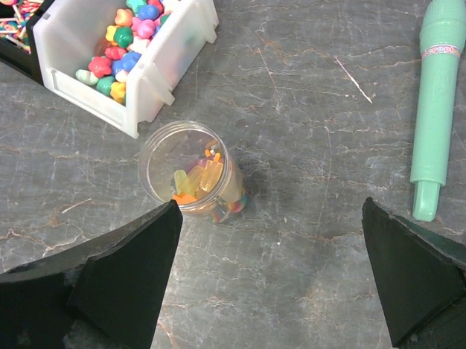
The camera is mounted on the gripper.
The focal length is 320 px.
Question: Identify whether the mint-green cylinder is left or right of the gripper in the image.
Answer: right

Question: Along the direction of approach, how far does the mint-green cylinder lie ahead of the tips? Use cm. Leave out the unit.
Answer: 23.1

